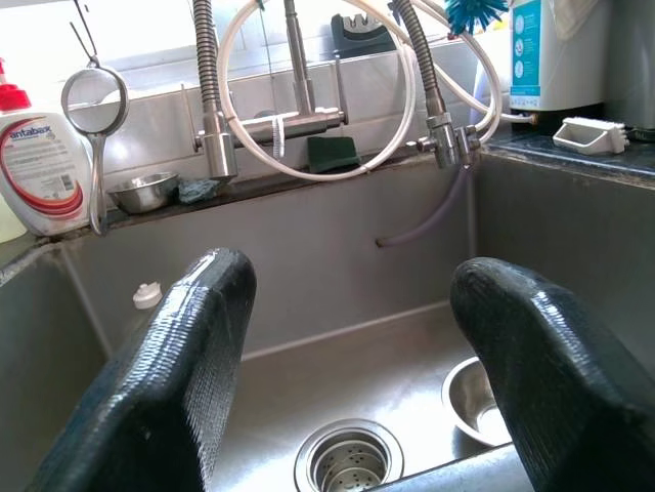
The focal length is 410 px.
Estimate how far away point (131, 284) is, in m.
0.496
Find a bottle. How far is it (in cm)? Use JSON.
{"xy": [44, 158], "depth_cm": 43.7}
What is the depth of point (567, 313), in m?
0.067
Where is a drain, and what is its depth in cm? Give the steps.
Location: (353, 455)
Edge pixels: (298, 455), (402, 455)
Size in pixels = 402 - 298 = 104 px
Physical size: about 10.6 cm
Distance from the camera = focal length * physical size / size in pixels = 410 * 10.6 / 104 = 41.8 cm
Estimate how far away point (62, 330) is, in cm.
43.5
